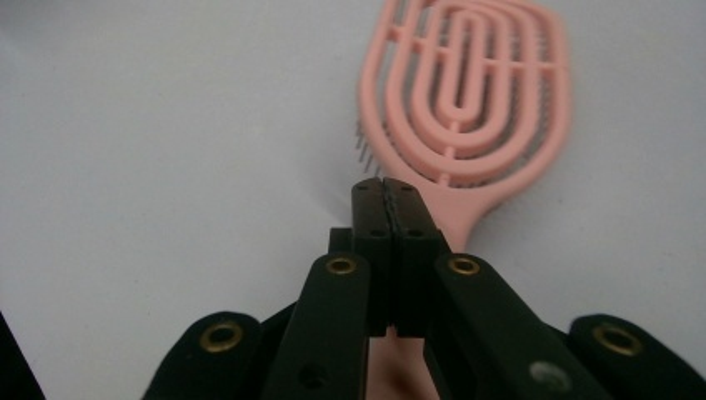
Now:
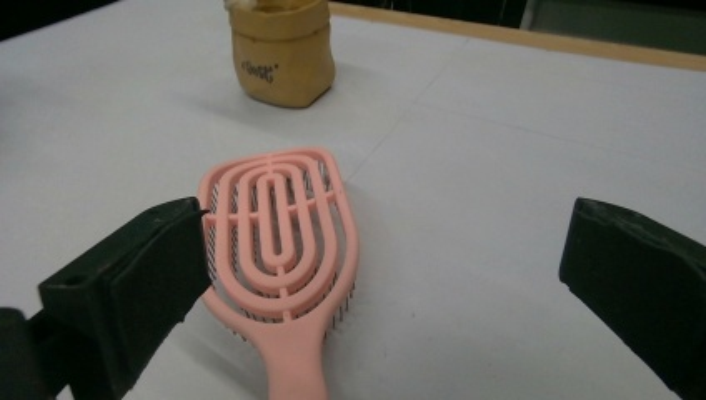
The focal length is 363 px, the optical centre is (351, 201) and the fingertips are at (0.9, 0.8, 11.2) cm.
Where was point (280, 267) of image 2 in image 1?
[456, 122]
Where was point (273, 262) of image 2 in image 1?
[450, 113]
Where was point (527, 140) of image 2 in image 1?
out of view
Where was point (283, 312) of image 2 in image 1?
[442, 174]
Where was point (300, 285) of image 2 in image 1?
[473, 154]
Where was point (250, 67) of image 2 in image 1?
out of view
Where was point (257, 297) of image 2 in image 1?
[418, 142]
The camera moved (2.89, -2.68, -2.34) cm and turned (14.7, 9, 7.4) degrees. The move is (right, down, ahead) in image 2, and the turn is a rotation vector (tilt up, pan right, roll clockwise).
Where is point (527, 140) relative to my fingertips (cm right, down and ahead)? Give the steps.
In image 1: out of view, so can't triangulate
Depth by eye ≈ 25.5 cm
Right of the camera = (x - centre x) × depth / focal length = (527 - 351) × 25.5 / 363 = 12.4 cm
Down from the camera = (y - centre y) × depth / focal length = (140 - 201) × 25.5 / 363 = -4.3 cm
From the fingertips = (right, down, depth) - fingertips = (12.4, -4.3, 25.5) - (0.9, 0.8, 11.2) = (11.5, -5.1, 14.3) cm
Between the fingers? no
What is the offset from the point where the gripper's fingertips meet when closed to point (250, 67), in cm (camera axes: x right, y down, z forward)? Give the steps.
In image 1: out of view, so can't triangulate
Depth by eye ≈ 28.5 cm
Right of the camera = (x - centre x) × depth / focal length = (250 - 351) × 28.5 / 363 = -7.9 cm
Down from the camera = (y - centre y) × depth / focal length = (67 - 201) × 28.5 / 363 = -10.5 cm
From the fingertips = (right, down, depth) - fingertips = (-7.9, -10.5, 28.5) - (0.9, 0.8, 11.2) = (-8.8, -11.3, 17.3) cm
Between the fingers? no
